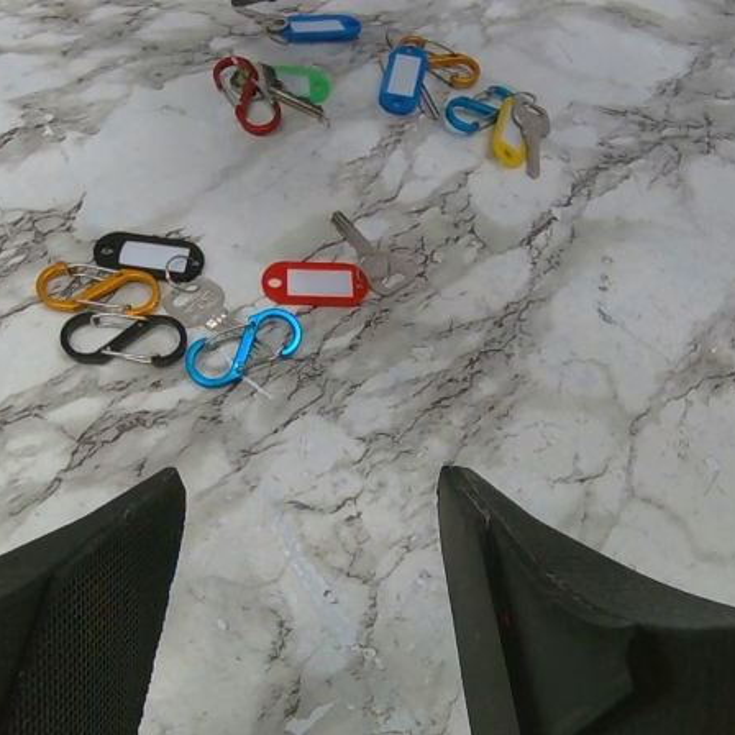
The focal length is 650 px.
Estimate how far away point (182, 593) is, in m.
0.232
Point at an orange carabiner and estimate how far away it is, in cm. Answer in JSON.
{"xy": [109, 279], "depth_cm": 27.6}
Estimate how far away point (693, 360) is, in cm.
31.5
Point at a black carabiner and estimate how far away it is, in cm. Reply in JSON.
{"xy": [145, 324], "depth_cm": 26.9}
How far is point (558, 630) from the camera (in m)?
0.070
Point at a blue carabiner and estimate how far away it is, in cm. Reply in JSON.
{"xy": [250, 328], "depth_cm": 27.5}
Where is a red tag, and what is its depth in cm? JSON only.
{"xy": [291, 283], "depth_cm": 29.3}
